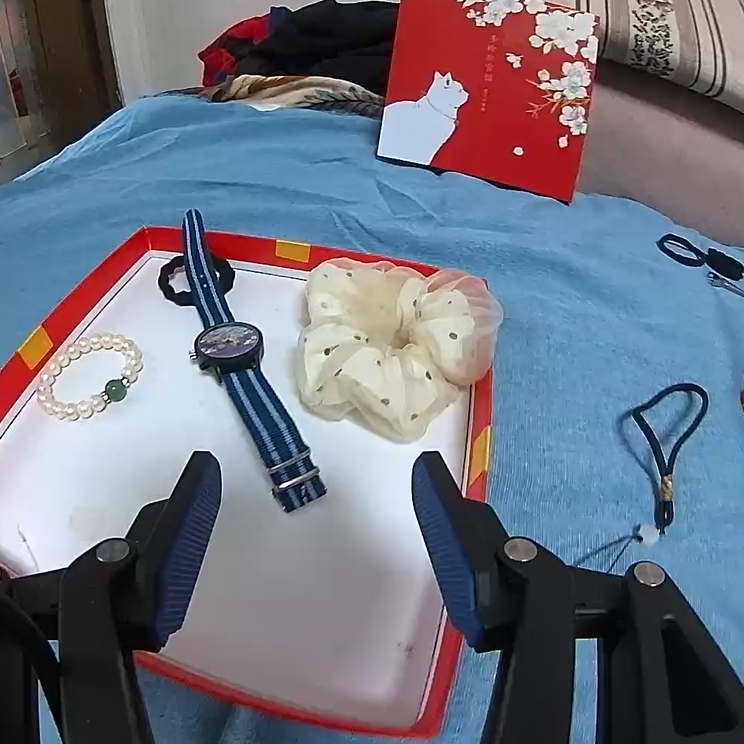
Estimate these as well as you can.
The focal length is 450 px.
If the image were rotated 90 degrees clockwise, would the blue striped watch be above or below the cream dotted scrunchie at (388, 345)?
above
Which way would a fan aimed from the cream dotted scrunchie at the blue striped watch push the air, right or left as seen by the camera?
left
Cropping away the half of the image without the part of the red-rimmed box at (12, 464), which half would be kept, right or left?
left
